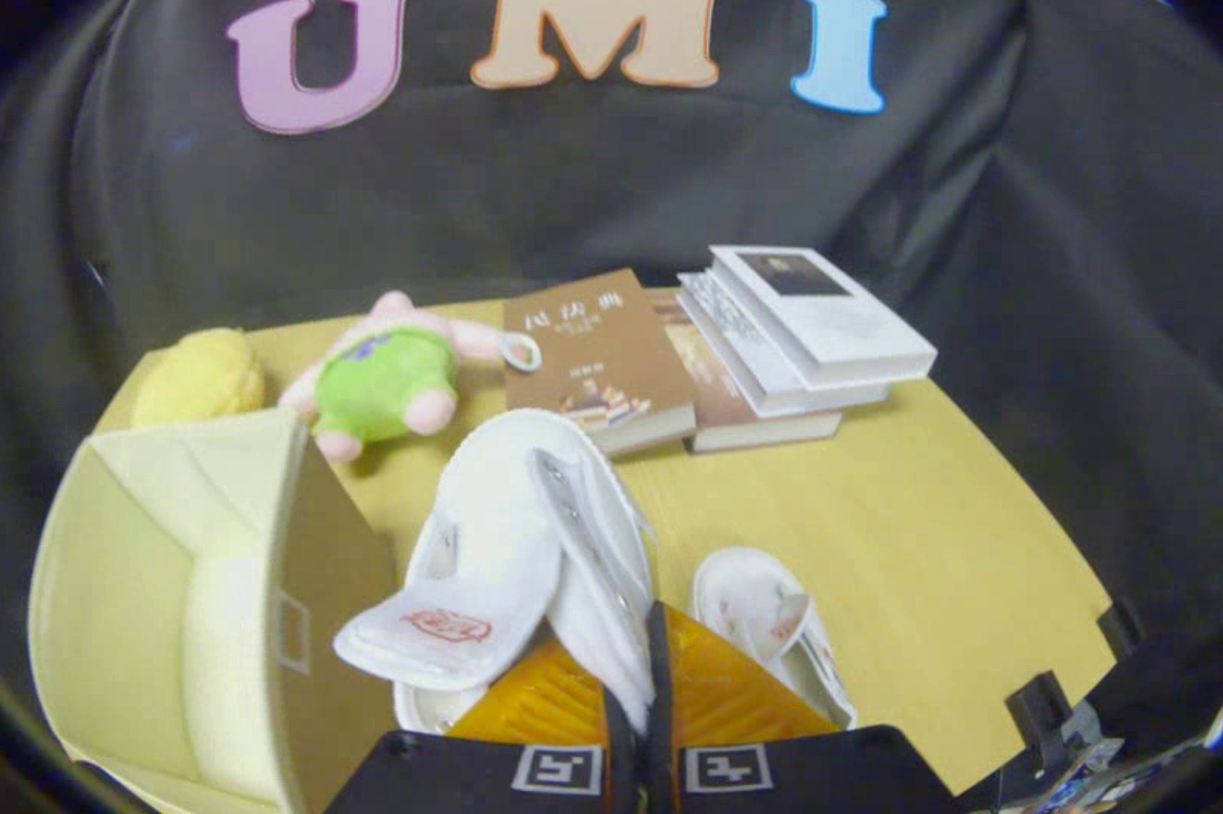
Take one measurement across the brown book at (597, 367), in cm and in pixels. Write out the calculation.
Real span ≈ 17.0 cm
Edge pixels: (507, 390), (672, 348)
Span in pixels = sqrt((672 - 507)^2 + (390 - 348)^2) = 170 px
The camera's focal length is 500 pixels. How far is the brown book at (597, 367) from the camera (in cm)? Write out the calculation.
Distance from the camera = focal length * real span / span in pixels = 500 * 17.0 / 170 = 50.0 cm
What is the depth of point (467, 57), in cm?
49.7
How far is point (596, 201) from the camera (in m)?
0.727
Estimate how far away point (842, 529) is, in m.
0.431
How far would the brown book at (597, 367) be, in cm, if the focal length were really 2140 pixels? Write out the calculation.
Distance from the camera = focal length * real span / span in pixels = 2140 * 17.0 / 170 = 214.0 cm
